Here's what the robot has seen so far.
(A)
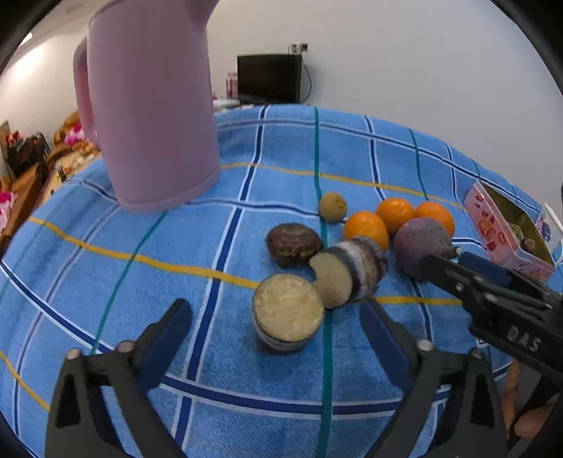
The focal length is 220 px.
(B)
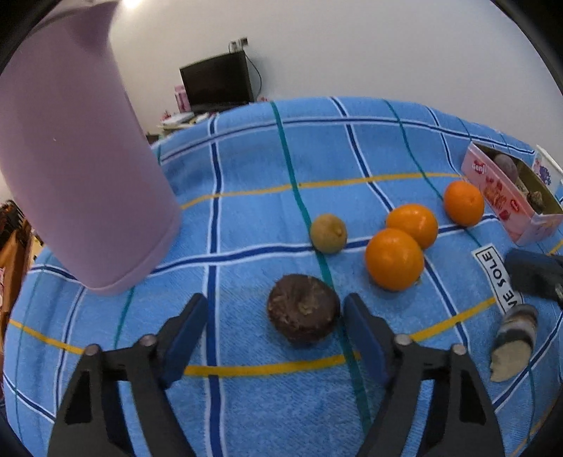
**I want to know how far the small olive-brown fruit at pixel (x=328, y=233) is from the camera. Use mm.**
136

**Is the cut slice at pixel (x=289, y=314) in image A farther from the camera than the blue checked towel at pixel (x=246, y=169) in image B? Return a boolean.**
false

